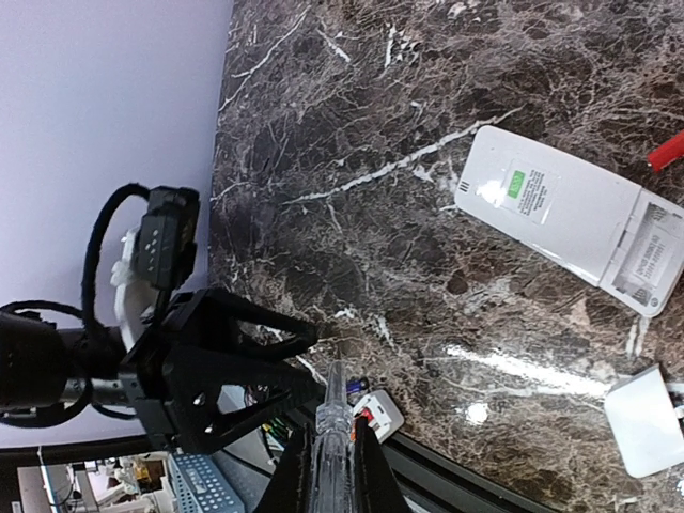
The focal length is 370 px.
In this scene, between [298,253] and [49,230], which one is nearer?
[298,253]

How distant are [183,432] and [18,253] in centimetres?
53.9

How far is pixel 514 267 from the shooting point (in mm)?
199

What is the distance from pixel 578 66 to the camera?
6.13 inches

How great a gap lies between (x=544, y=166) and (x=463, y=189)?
0.176 feet

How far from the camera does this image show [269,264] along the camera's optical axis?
43.4 centimetres

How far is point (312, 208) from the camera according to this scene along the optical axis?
0.364 m

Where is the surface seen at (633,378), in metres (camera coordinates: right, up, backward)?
(0.152, -0.061, -0.134)

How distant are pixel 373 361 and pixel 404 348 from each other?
0.038 metres

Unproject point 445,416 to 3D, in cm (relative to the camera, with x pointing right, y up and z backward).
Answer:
(8.1, -11.3, -23.6)

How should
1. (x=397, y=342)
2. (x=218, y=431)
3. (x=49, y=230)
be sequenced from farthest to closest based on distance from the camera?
1. (x=49, y=230)
2. (x=397, y=342)
3. (x=218, y=431)

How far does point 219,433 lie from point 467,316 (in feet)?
0.552

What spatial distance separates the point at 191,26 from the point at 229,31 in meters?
0.089

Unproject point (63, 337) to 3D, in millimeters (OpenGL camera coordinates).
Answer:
(-184, -55, -201)

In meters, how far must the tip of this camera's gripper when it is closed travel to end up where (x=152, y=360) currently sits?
0.121

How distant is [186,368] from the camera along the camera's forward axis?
0.168m

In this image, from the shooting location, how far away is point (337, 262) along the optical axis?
13.11 inches

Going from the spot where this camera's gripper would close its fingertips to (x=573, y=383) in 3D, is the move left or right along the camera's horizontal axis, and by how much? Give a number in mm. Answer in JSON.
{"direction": "right", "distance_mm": 134}

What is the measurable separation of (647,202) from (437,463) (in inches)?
8.80

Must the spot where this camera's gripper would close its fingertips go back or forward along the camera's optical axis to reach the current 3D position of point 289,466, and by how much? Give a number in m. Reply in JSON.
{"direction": "back", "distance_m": 0.023}

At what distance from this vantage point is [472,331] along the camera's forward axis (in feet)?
0.728

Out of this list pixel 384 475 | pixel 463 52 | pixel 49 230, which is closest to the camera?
pixel 384 475

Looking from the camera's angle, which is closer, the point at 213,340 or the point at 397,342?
the point at 213,340

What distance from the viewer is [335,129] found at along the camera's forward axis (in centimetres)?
33.3

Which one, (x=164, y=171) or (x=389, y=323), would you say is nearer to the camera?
(x=389, y=323)

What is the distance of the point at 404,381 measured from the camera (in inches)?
10.54

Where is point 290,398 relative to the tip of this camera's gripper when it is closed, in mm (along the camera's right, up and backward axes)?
(-23, -26, -98)
